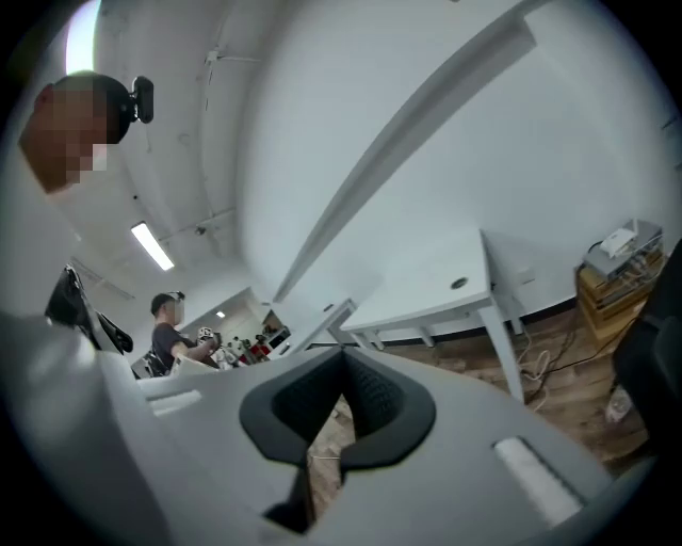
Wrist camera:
How much distance separates the camera from the spot at pixel <233, 277>, in cm? 339.3 cm.
For this image, determine the depth of the spot at pixel <425, 233>. In cm, please. 90.3 cm.
How much is the distance from the spot at pixel <420, 230> to the spot at pixel <458, 309>, in cm? 62.6 cm.
